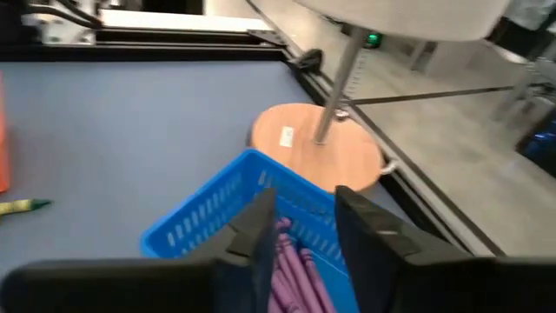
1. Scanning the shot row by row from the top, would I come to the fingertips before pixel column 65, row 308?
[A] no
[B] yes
[B]
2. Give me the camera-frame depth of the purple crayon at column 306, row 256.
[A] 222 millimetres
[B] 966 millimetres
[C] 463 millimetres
[A]
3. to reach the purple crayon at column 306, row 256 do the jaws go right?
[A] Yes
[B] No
[A]
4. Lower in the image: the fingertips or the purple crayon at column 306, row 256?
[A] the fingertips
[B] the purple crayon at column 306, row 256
[B]
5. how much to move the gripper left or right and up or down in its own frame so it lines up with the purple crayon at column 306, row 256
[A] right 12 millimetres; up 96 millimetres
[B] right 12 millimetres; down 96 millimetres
[B]
